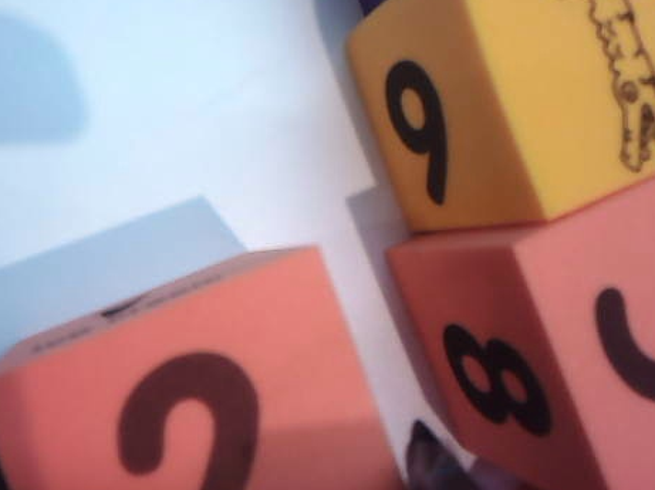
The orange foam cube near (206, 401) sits 1.0 centimetres from the gripper's fingertips.
